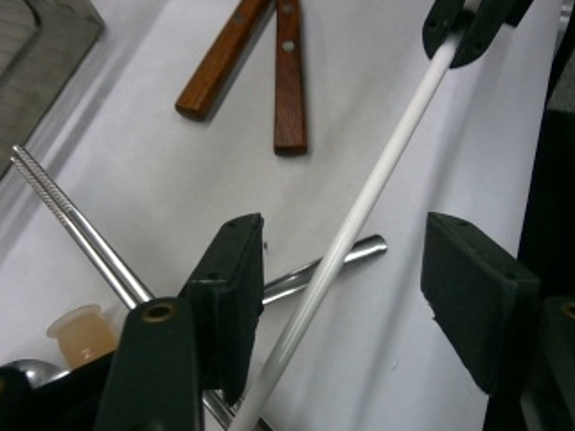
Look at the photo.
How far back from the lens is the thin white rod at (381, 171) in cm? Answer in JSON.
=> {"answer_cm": 10.7}
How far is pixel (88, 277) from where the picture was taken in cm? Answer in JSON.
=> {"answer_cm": 18.2}
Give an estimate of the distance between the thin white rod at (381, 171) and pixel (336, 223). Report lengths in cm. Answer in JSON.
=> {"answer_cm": 7.2}
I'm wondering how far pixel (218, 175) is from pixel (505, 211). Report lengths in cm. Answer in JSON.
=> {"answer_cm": 13.6}
